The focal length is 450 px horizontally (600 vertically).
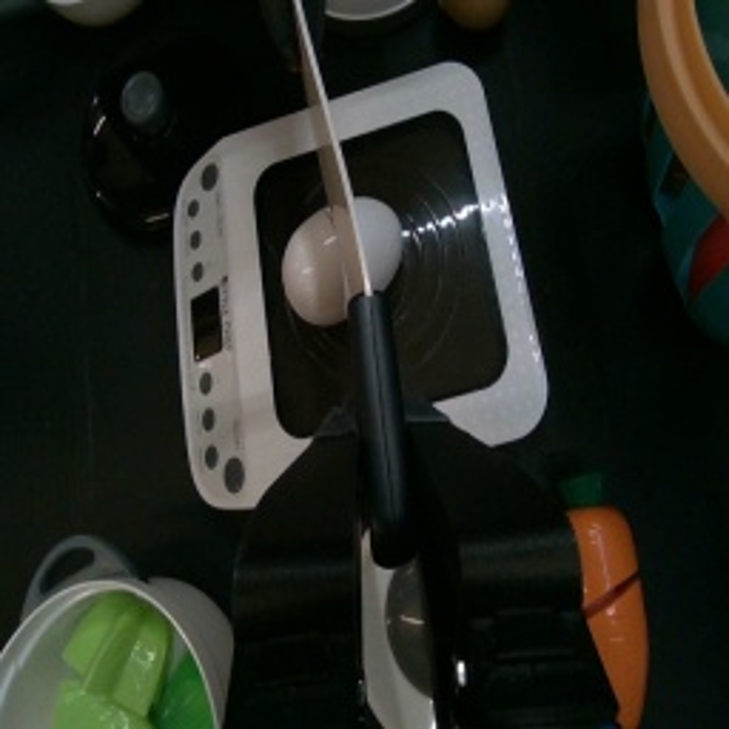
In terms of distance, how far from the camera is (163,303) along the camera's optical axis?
28.4 centimetres

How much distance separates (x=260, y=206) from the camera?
25.1 centimetres

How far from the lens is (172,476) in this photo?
0.852 ft

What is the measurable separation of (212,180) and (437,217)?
0.423 ft

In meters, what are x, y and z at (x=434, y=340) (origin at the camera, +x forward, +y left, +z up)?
(0.230, -0.036, 0.010)

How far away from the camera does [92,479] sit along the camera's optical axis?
267mm

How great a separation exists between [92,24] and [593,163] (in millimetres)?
350

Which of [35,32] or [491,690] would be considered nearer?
[491,690]

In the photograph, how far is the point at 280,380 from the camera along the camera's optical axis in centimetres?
23.2

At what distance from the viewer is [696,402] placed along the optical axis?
22.4 cm

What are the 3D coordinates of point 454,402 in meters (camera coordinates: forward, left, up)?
(0.220, -0.044, -0.014)

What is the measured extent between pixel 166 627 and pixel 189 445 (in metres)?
0.07

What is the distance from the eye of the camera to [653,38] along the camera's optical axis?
0.13 m

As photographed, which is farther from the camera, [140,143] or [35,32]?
[35,32]

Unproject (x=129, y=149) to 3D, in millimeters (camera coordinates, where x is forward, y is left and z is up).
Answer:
(296, 157, 108)

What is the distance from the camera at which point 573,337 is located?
24.0cm

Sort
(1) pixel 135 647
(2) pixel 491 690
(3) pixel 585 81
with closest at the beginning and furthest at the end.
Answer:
1. (2) pixel 491 690
2. (1) pixel 135 647
3. (3) pixel 585 81

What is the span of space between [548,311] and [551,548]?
191mm

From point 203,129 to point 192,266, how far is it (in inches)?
3.22

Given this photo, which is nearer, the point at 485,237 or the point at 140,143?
the point at 485,237

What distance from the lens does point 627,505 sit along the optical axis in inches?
8.66

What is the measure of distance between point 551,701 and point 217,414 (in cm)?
19.9

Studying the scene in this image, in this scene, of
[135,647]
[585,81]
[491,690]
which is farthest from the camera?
[585,81]
